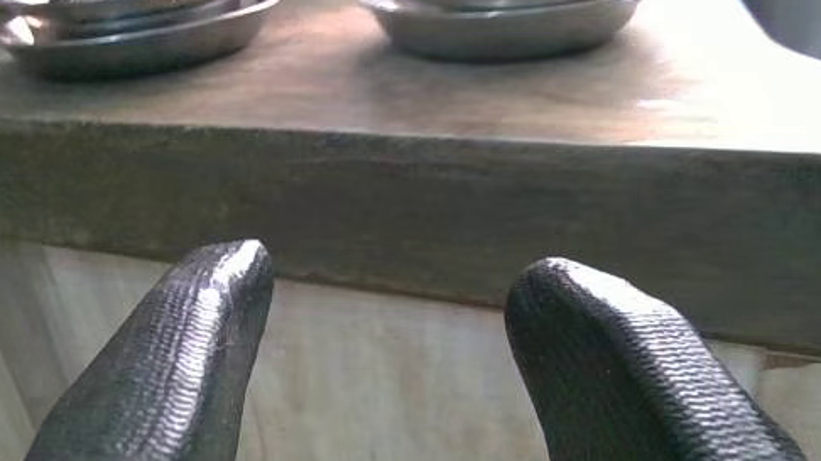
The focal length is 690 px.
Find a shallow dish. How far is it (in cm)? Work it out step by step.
Location: (514, 34)
Edge pixels: (379, 21), (629, 18)
Span in pixels = sqrt((629 - 379)^2 + (21 - 18)^2) = 250 px
Actual span: about 12.9 cm
Distance from the camera = focal length * actual span / span in pixels = 690 * 12.9 / 250 = 35.6 cm
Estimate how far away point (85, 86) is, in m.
0.40
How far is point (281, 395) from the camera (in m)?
0.41
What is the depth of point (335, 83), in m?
0.35
